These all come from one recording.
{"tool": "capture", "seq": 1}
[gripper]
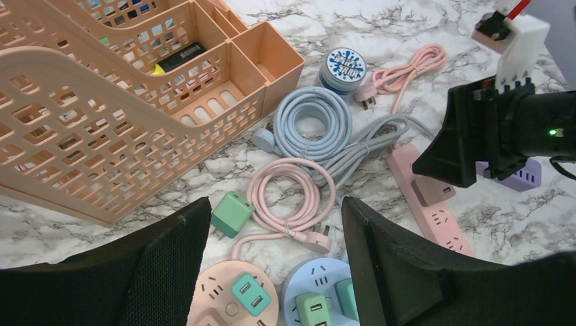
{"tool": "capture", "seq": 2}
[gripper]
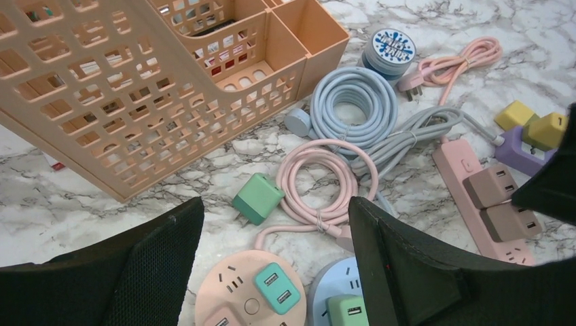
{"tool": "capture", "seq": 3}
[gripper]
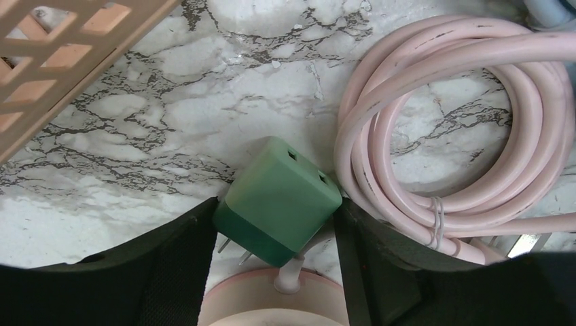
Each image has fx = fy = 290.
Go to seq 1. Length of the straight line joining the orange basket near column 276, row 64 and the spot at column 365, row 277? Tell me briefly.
About 39.5 centimeters apart.
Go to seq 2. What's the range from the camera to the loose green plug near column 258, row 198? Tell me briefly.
Around 31.8 centimeters.
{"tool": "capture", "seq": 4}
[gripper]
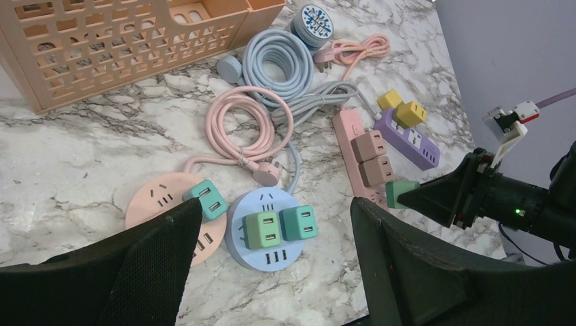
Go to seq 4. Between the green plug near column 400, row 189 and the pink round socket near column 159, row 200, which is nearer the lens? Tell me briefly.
The pink round socket is the nearer one.
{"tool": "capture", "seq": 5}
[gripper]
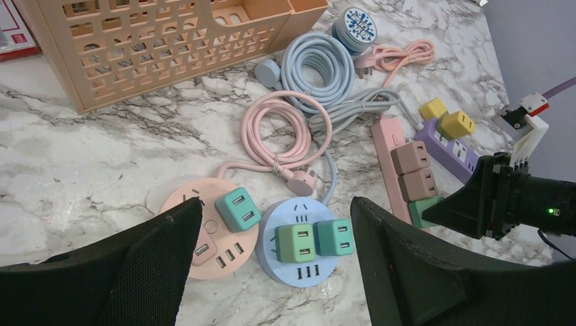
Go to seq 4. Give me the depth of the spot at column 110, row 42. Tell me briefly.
It's 27.3 centimeters away.
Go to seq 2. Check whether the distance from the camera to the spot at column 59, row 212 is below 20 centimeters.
no
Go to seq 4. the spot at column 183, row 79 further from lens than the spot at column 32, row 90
yes
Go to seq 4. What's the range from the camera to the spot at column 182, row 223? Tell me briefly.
It's roughly 12.0 centimeters from the lens.
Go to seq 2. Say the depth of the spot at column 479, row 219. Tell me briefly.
Roughly 35.6 centimeters.
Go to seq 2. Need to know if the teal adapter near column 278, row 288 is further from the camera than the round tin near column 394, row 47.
no
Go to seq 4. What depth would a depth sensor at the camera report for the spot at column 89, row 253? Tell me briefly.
The spot at column 89, row 253 sits about 7.8 centimeters away.
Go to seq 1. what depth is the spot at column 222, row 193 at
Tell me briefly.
Close to 40.2 centimeters.
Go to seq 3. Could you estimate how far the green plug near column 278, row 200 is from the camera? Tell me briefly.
Estimated at 11.9 centimeters.
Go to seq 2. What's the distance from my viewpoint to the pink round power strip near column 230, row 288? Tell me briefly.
It's roughly 28.6 centimeters from the lens.
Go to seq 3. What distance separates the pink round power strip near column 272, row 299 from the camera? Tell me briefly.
Estimated at 14.5 centimeters.
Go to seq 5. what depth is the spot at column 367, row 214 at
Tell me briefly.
Looks like 12.3 centimeters.
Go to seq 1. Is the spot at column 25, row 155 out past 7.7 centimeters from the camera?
yes
